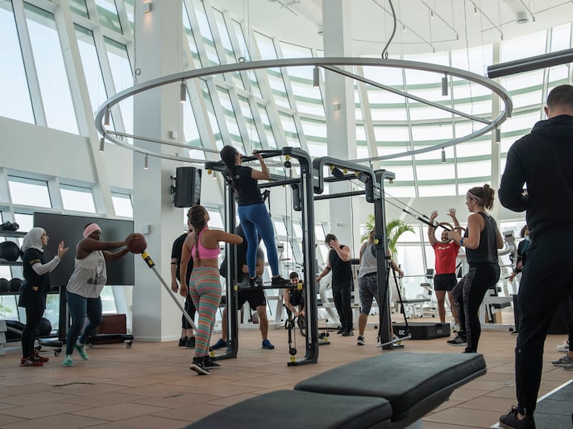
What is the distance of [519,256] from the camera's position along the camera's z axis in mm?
5755

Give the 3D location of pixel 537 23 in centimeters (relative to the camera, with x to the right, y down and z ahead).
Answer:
(705, -538, 1616)

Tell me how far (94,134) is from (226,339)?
6.01 m

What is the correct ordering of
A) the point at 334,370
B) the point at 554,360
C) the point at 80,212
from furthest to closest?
the point at 80,212 → the point at 554,360 → the point at 334,370

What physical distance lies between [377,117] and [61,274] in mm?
14352

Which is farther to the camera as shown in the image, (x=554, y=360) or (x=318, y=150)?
(x=318, y=150)

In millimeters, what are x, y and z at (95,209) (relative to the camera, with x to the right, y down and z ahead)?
(-3586, -91, 10758)

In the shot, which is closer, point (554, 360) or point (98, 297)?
point (554, 360)

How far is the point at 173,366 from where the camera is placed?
563 cm

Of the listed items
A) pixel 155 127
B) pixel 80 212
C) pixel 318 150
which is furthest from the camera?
pixel 318 150

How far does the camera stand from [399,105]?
19946 mm

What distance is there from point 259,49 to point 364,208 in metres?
6.42

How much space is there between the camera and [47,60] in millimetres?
10881

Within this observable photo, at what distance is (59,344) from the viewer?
7174 millimetres

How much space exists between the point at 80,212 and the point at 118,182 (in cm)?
104

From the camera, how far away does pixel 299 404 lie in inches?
60.8

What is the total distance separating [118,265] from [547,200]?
22.2 feet

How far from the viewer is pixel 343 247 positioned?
8.10m

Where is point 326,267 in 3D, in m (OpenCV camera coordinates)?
(0.62, 0.82, 8.79)

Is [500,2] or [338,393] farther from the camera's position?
[500,2]

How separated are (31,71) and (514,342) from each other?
9.24 metres

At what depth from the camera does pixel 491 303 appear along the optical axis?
8.78 meters

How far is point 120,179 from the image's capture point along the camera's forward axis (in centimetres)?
1121
